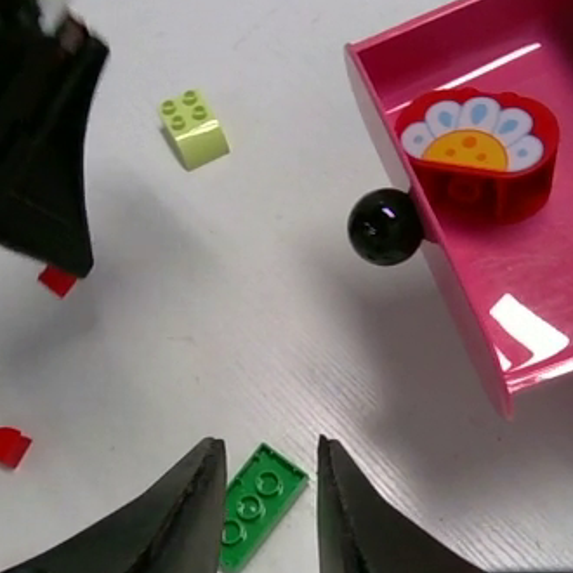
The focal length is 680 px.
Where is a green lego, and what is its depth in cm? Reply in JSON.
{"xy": [191, 127], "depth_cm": 45.4}
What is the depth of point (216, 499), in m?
0.139
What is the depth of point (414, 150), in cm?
26.7
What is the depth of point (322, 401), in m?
0.388
